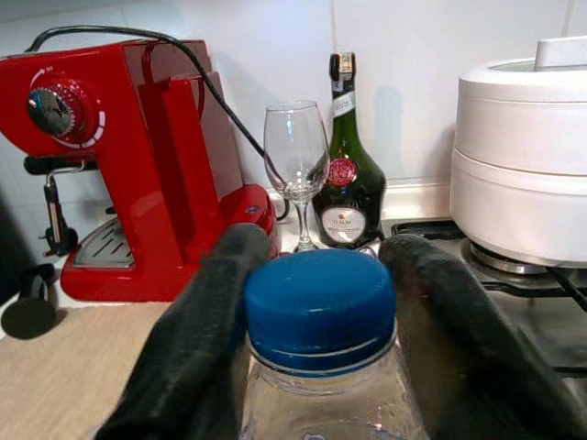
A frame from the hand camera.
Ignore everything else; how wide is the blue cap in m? About 0.029 metres
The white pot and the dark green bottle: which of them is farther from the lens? The dark green bottle
